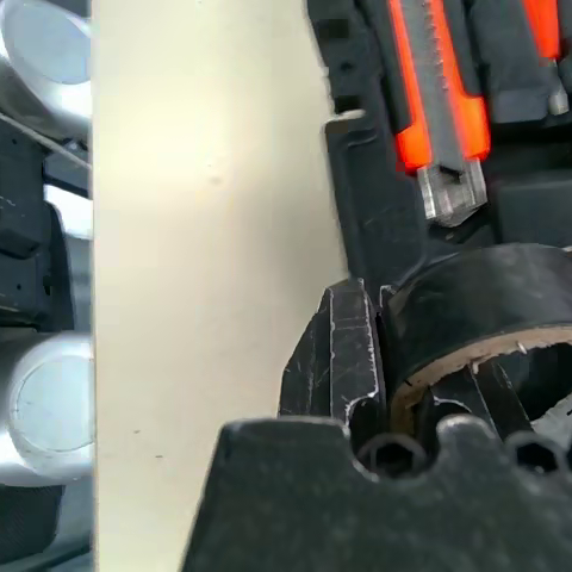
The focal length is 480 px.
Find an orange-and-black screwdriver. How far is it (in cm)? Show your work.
Pixel: (436, 101)
Endpoints: (392, 117), (482, 95)
Apparent size = √((482 - 392)² + (117 - 95)²) = 93 px
Physical size ≈ 3.0 cm
Depth = focal length × physical size / apparent size = 480 × 3.0 / 93 = 15.5 cm
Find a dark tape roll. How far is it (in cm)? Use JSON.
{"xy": [508, 298], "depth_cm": 7.0}
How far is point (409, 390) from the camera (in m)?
0.068
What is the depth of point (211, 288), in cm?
16.6
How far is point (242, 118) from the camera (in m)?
0.179
